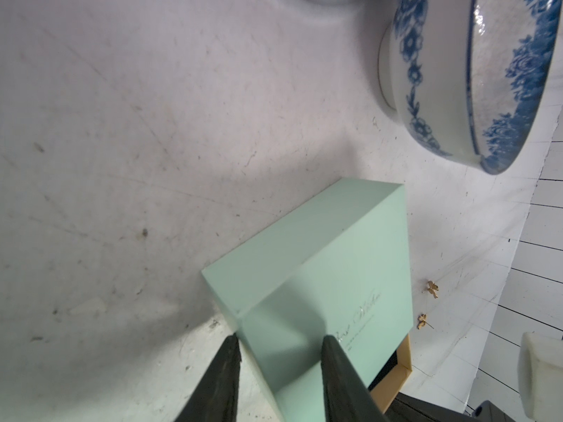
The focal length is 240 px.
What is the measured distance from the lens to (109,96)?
66mm

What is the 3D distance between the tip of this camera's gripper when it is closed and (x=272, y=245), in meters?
0.037

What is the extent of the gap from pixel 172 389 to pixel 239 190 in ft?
0.278

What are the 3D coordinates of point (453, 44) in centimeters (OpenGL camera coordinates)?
(5.9, 5.4, -8.5)

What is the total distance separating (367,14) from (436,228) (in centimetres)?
18.9

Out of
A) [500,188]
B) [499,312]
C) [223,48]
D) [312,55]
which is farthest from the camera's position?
[499,312]

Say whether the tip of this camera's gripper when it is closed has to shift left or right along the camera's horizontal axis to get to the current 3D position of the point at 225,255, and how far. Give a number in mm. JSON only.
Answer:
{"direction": "left", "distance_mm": 19}

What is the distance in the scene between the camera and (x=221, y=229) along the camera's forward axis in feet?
0.316

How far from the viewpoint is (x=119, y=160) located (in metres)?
0.070

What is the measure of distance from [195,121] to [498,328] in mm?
745

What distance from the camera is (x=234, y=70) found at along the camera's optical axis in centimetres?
8.6

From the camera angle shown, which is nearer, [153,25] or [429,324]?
[153,25]

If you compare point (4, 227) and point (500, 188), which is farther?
point (500, 188)

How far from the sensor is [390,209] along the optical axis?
0.358ft

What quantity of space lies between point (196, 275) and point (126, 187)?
0.041m

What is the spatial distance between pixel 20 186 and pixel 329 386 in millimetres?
107

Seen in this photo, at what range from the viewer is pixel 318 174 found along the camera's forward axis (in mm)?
123

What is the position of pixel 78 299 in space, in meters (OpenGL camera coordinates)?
(-0.064, -0.026, -0.071)

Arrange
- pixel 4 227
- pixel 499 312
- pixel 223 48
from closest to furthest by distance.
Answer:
pixel 4 227 < pixel 223 48 < pixel 499 312

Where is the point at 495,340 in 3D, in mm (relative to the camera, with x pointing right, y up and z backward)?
(473, -270, -550)

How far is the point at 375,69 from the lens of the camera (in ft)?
0.440

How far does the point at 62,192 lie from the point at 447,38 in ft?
0.435

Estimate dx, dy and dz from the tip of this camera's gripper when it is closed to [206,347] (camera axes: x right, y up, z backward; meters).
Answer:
(-0.029, -0.007, -0.009)

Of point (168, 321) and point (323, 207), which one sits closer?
point (168, 321)

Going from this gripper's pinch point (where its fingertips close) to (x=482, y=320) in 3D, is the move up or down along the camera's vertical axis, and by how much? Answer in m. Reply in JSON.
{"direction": "down", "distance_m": 0.147}

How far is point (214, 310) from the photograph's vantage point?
103mm

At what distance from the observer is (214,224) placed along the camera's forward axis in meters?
0.094
